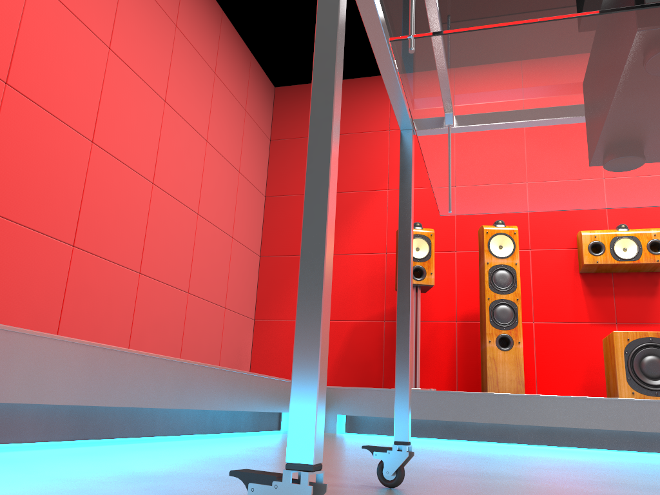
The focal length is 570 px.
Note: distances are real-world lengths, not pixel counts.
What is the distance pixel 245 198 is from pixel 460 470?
318 centimetres

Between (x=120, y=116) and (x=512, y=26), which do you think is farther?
(x=120, y=116)

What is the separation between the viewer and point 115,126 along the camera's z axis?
9.17 ft

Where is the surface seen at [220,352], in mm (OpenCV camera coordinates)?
(-728, 698, 3786)

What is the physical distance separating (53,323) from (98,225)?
0.51 metres

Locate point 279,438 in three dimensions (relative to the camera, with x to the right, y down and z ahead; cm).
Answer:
(-21, 78, 232)

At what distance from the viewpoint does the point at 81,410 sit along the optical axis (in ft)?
5.45

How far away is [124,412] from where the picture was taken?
6.07 ft

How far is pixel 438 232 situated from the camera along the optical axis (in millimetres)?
4132

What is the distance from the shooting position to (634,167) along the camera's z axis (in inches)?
32.1

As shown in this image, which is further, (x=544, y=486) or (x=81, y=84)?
(x=81, y=84)

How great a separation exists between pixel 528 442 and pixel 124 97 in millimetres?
2770

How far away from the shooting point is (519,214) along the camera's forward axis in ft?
13.1

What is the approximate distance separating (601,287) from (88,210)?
10.2ft

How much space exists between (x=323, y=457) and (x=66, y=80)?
6.47ft

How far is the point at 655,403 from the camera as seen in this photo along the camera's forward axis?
9.11 feet

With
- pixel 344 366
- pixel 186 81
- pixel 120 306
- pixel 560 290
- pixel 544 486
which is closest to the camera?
pixel 544 486

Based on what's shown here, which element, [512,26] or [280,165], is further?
[280,165]

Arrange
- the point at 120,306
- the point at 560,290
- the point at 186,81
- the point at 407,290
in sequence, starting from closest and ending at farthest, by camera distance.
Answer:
the point at 407,290 → the point at 120,306 → the point at 186,81 → the point at 560,290

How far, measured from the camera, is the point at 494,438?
311 cm

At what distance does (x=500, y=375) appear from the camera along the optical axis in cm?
323

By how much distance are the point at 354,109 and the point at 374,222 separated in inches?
38.5

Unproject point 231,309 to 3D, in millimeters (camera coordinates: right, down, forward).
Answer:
(-686, 431, 3961)
